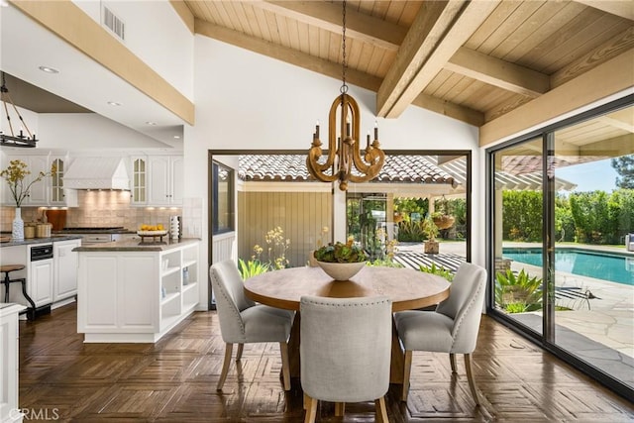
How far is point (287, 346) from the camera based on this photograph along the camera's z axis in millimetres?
2822

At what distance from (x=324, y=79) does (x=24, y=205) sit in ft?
16.8

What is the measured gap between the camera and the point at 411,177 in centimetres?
486

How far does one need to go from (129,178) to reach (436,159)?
4678mm

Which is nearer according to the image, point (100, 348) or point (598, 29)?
point (598, 29)

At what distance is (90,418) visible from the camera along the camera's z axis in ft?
7.59

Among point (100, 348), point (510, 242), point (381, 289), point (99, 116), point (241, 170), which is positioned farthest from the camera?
point (99, 116)

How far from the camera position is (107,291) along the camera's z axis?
11.7 feet

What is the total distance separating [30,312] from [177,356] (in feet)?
7.54

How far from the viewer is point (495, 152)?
14.8ft

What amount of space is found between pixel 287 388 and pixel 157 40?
344 centimetres

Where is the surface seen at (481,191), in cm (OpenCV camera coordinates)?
(208, -25, 469)

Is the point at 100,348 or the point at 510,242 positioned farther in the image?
the point at 510,242

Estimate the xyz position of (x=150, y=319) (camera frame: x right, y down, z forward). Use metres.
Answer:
(-1.61, 1.04, 3.59)

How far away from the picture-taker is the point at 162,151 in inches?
229

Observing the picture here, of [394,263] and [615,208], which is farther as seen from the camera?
[394,263]

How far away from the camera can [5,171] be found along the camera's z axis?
4820 mm

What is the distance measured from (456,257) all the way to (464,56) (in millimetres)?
2579

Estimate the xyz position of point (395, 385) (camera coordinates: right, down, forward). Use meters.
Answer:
(0.58, 1.28, 2.74)

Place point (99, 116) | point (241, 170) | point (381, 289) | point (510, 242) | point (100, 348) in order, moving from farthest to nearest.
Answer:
point (99, 116)
point (241, 170)
point (510, 242)
point (100, 348)
point (381, 289)

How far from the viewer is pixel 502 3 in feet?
8.31

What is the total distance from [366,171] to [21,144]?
404 centimetres

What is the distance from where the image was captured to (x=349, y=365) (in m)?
1.87
